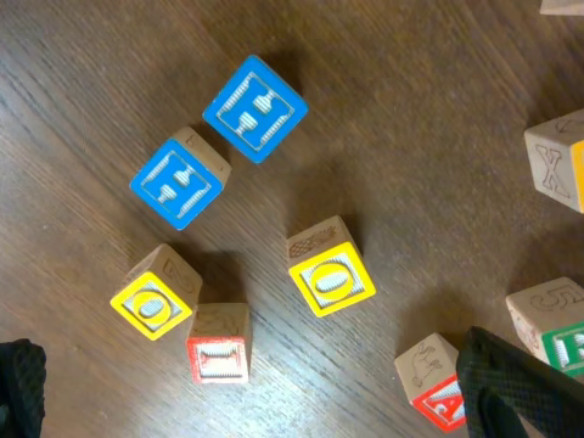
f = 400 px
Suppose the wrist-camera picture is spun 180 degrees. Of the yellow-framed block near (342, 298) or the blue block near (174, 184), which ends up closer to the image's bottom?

the blue block

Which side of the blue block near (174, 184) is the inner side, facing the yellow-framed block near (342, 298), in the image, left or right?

right

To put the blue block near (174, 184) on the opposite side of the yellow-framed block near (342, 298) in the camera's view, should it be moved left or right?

right

